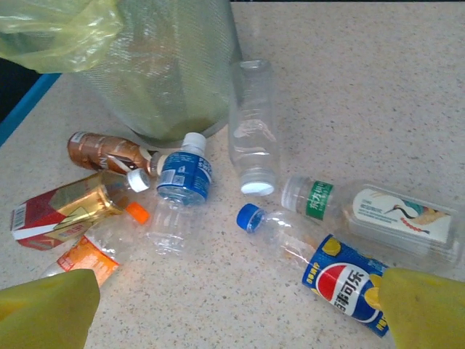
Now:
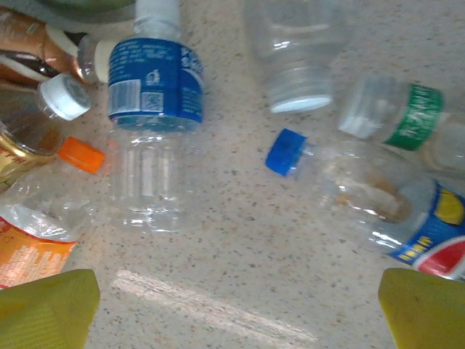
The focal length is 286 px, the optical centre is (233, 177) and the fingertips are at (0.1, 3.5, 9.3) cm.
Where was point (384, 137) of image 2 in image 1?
[303, 209]
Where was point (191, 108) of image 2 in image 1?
[199, 187]
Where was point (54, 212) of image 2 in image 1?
[113, 239]
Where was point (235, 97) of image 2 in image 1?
[230, 189]
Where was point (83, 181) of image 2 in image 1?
[134, 228]
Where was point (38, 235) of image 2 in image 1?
[100, 249]
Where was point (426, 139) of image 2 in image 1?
[325, 211]
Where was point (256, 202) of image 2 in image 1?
[233, 253]
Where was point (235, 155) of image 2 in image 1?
[225, 222]
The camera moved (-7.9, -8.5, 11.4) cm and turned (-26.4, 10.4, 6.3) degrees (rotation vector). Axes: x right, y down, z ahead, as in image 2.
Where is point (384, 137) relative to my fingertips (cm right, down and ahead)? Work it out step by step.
Same point in image 1: (303, 209)
Lens distortion: small
Without the rotation = (303, 209) rotated by (26.4, -10.4, -6.3) degrees = (247, 68)
Parallax in x = 247 - 384 = -137 px
Pixels from centre = 247 - 233 = 14 px
Depth = (focal length * move right - pixels from centre * move ahead) / parallax = (286 * (-7.9) - 14 * 11.4) / (-137) = (-2259.4 - 159.6) / (-137) = -2419 / (-137) = 17.7 cm
Right of the camera: about 9.5 cm
Down from the camera: about -2.5 cm
Offset = (right, down, depth) - fingertips = (9.5, -2.5, 17.7) - (0.1, 3.5, 9.3) = (9.4, -6.0, 8.4) cm
If I closed now, would that point be between the fingertips? no
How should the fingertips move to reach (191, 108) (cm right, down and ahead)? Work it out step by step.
Same point in image 1: (199, 187)
Lens distortion: small
Without the rotation = (199, 187) rotated by (26.4, -10.4, -6.3) degrees = (131, 52)
Parallax in x = 131 - 191 = -60 px
Pixels from centre = 131 - 233 = -102 px
Depth = (focal length * move right - pixels from centre * move ahead) / parallax = (286 * (-7.9) - (-102) * 11.4) / (-60) = (-2259.4 - (-1162.8)) / (-60) = -1096.6 / (-60) = 18.3 cm
Right of the camera = (x - centre x) * depth / focal length = (191 - 233) * 18.3 / 286 = -2.7 cm
Down from the camera = (y - centre y) * depth / focal length = (108 - 177) * 18.3 / 286 = -4.4 cm
Offset = (right, down, depth) - fingertips = (-2.7, -4.4, 18.3) - (0.1, 3.5, 9.3) = (-2.8, -7.9, 9.0) cm
If I closed now, would that point be between the fingertips? no
